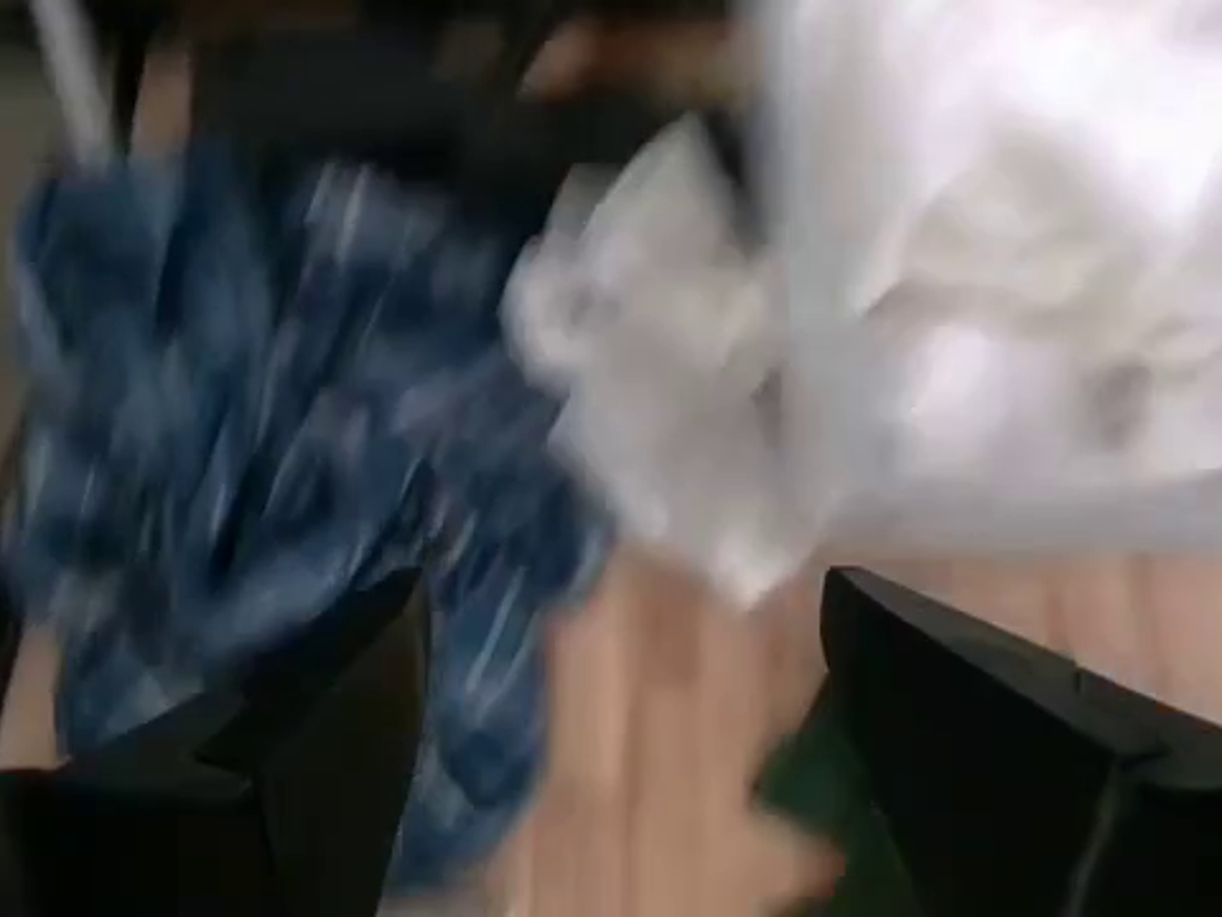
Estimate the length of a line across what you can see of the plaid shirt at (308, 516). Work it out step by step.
True size ≈ 30.2 cm
Edges: (16, 501), (606, 533)
Size in the image = sqrt((606 - 16)^2 + (533 - 501)^2) = 591 px
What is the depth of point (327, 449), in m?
0.385
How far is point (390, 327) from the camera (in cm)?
41.6
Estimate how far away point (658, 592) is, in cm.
45.8
